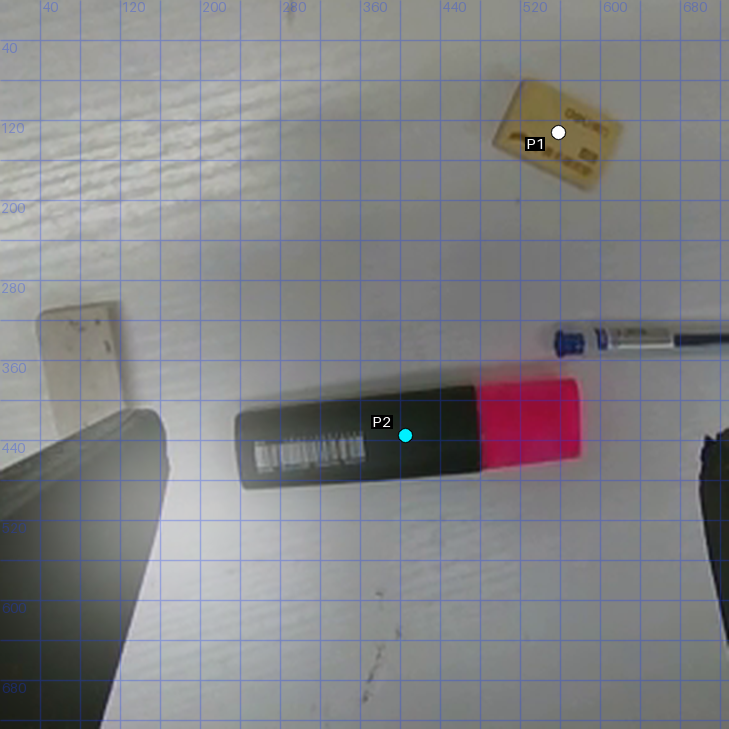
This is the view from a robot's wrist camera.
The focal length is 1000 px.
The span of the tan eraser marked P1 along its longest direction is 0.035 metres.
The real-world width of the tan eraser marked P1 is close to 0.023 metres.
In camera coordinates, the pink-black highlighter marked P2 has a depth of 0.298 metres.
